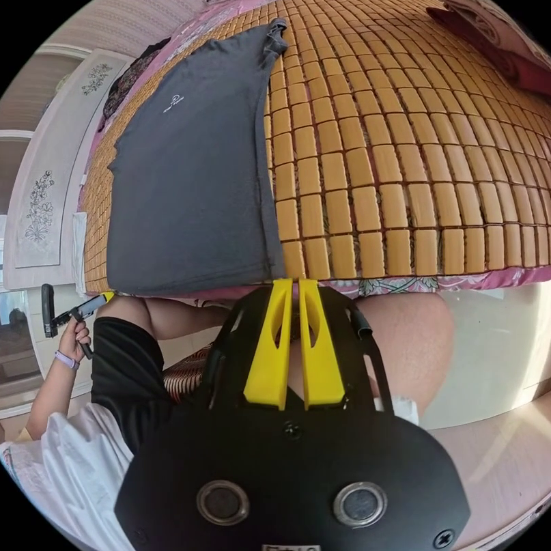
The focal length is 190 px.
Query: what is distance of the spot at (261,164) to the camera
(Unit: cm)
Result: 18.4 cm.
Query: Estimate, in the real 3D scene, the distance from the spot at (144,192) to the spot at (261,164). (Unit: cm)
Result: 26.3 cm.
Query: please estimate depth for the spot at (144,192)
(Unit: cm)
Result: 29.8 cm.
